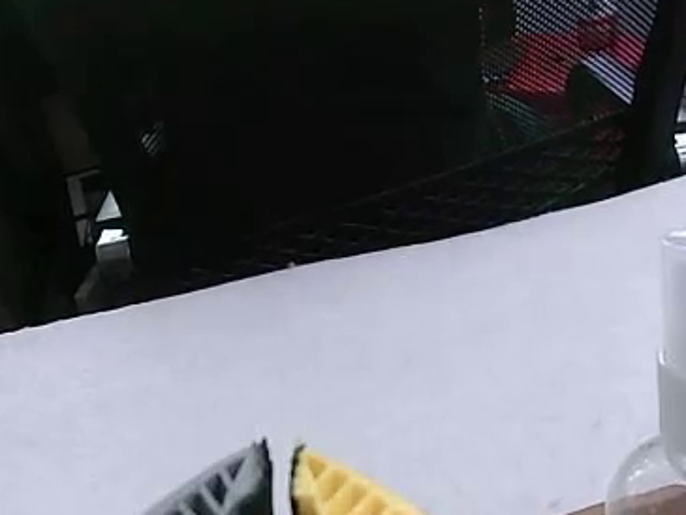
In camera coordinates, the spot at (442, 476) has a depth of 31.3 centimeters.
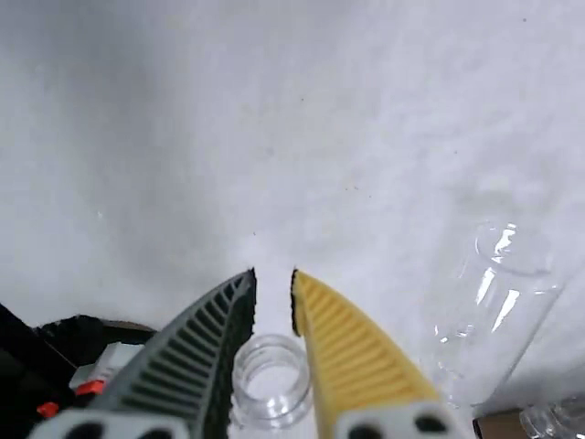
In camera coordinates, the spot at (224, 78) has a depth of 15.2 centimeters.
